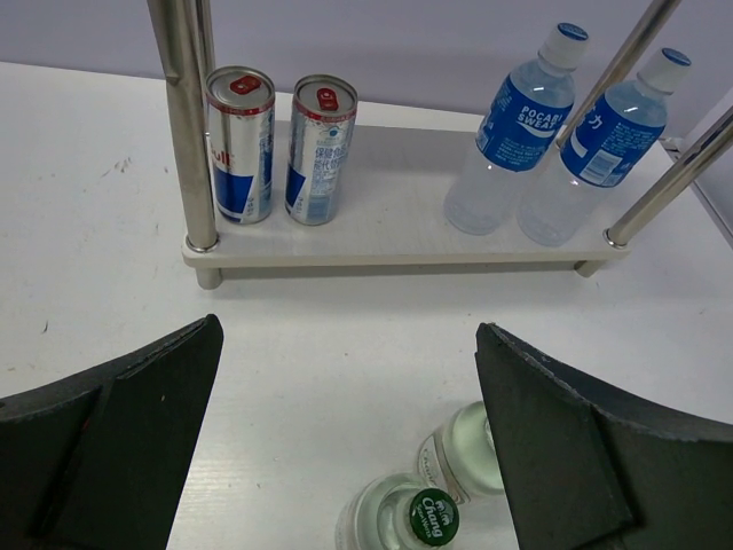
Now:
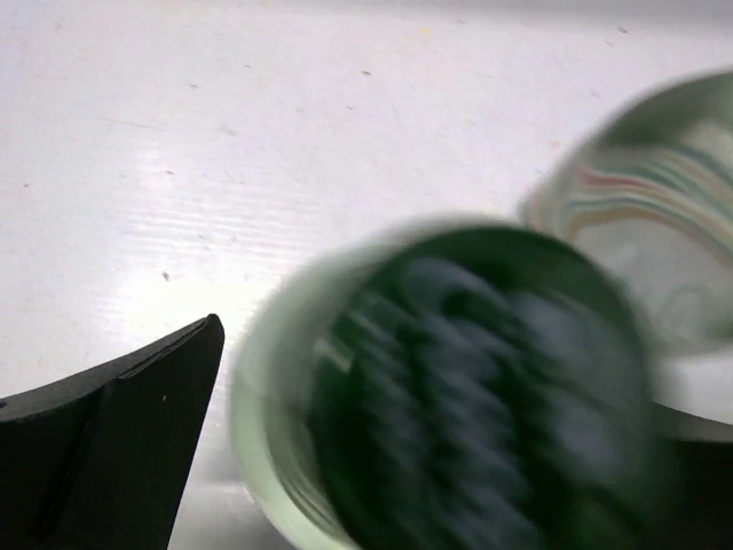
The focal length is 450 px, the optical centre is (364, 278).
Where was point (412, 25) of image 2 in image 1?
[365, 324]
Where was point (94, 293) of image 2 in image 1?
[220, 499]
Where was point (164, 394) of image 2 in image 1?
on the gripper
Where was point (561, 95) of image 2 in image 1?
[444, 354]
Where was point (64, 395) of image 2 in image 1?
on the gripper
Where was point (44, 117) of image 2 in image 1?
hidden
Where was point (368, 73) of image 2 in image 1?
[346, 354]
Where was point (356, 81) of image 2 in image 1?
[341, 359]
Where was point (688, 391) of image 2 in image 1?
hidden
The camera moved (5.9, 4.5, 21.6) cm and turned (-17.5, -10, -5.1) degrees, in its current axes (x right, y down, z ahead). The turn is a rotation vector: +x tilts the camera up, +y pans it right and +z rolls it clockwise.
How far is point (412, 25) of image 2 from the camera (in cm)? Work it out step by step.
Same point in image 1: (365, 324)
Lens distortion: small
Without the rotation = (365, 324) rotated by (17.5, 10, 5.1) degrees = (448, 188)
Parallax in y = 188 - 25 = 163 px
Pixels from centre = 188 - 278 = -90 px
Depth = (focal length × move down - pixels from centre × move ahead) / parallax = (450 × 4.5 - (-90) × 21.6) / 163 = (2025 - (-1944)) / 163 = 3969 / 163 = 24.3 cm
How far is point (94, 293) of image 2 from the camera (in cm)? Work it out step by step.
Same point in image 1: (220, 499)
Lens distortion: small
Without the rotation = (220, 499) rotated by (17.5, 10, 5.1) degrees = (301, 333)
Parallax in x = 301 - 94 = 207 px
Pixels from centre = 301 - 364 = -63 px
Depth = (focal length × move right - pixels from centre × move ahead) / parallax = (450 × 5.9 - (-63) × 21.6) / 207 = (2655 - (-1360.8)) / 207 = 4015.8 / 207 = 19.4 cm
